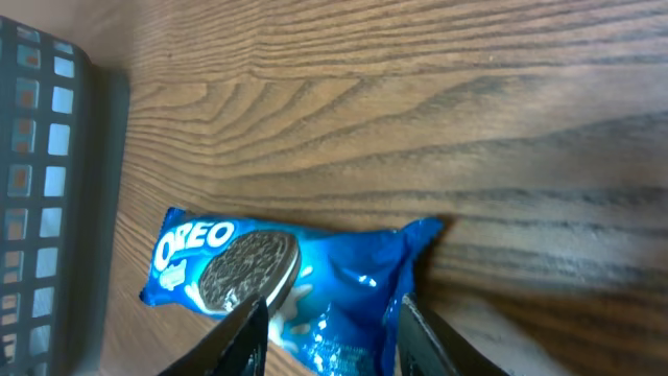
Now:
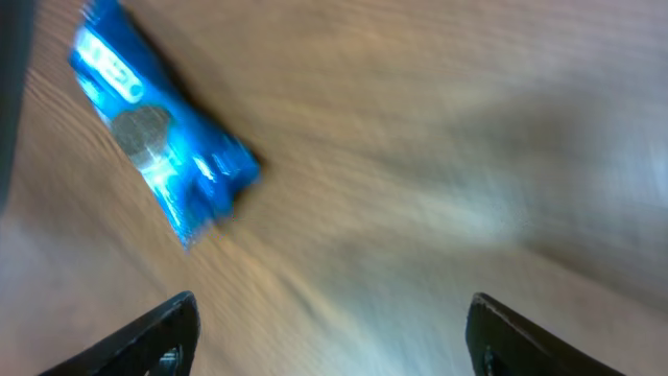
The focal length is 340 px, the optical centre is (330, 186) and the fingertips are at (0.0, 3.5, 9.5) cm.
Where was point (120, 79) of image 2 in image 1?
[202, 235]
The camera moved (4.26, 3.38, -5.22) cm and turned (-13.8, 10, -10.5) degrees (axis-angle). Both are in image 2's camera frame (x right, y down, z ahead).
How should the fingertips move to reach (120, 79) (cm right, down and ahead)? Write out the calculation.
Match in image 1: (202, 235)
Lens distortion: small
Corrected for the turn = (202, 235) rotated by (13.8, -10, 10.5) degrees = (128, 121)
Shift in y = 121 − 79 = 42 px
Pixels from centre = 121 − 186 = -65 px
Depth = (focal length × move down − pixels from centre × move ahead) / shift = (340 × 3.38 − (-65) × (-5.22)) / 42 = (1149.2 − 339.3) / 42 = 809.9 / 42 = 19.3 cm
Right of the camera ≈ -12.1 cm
Down from the camera ≈ -6.1 cm
From the fingertips = (right, down, depth) − fingertips = (-12.1, -6.1, 19.3) − (0.0, 3.5, 9.5) = (-12.1, -9.6, 9.8) cm
Between the fingers? no
